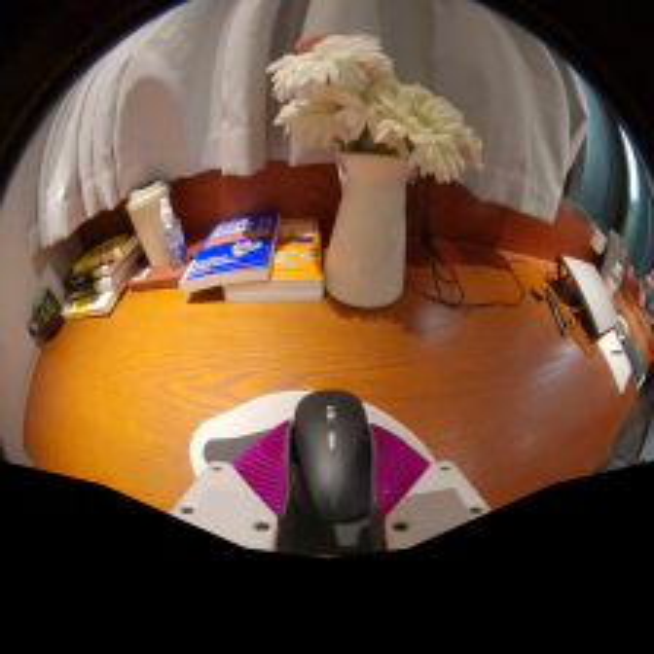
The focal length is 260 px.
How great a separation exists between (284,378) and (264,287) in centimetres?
14.3

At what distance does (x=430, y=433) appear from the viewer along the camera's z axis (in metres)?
0.245

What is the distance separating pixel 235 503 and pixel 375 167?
0.299 metres

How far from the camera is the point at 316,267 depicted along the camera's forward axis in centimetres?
38.1

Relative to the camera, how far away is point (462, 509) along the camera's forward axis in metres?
0.061

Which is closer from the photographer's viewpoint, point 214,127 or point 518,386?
point 518,386

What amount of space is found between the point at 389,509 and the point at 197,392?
26.6cm

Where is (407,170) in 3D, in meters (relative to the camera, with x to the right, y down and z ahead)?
(0.089, -0.174, 0.238)

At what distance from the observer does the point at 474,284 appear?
436 millimetres

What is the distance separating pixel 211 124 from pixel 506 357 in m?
0.638

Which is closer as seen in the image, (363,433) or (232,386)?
(363,433)

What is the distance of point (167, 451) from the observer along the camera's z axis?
214 mm

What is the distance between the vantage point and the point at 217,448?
226 mm

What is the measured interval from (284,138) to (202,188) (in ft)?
0.692

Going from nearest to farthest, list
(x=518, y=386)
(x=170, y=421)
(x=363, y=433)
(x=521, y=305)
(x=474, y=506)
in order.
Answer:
(x=474, y=506), (x=363, y=433), (x=170, y=421), (x=518, y=386), (x=521, y=305)

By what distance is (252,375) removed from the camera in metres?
0.292

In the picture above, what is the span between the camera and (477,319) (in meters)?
0.369

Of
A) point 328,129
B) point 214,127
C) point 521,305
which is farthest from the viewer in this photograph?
point 521,305

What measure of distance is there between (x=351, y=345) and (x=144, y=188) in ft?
1.431

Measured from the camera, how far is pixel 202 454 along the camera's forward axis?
21.8cm

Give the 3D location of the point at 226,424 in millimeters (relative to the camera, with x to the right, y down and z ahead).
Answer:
(-109, 106, 245)

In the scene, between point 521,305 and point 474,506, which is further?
point 521,305

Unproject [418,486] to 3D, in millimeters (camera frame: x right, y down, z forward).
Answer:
(36, 63, 81)
